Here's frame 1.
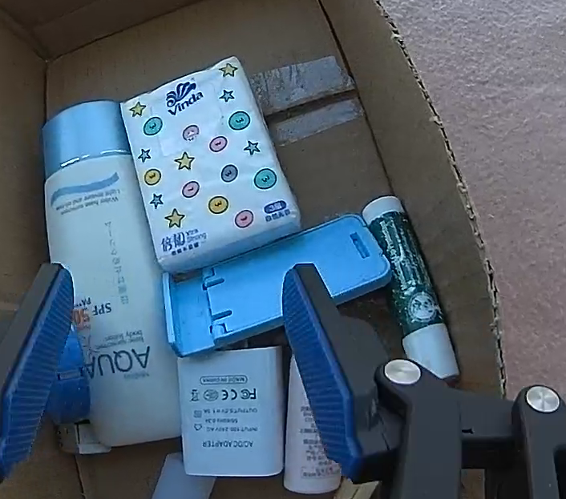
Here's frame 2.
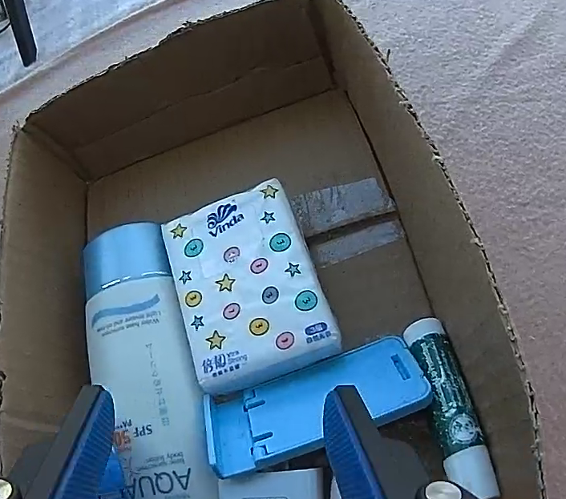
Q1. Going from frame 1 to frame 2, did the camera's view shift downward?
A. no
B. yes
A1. A.

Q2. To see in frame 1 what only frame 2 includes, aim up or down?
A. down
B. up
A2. B.

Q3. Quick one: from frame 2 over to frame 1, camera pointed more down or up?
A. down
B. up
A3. A.

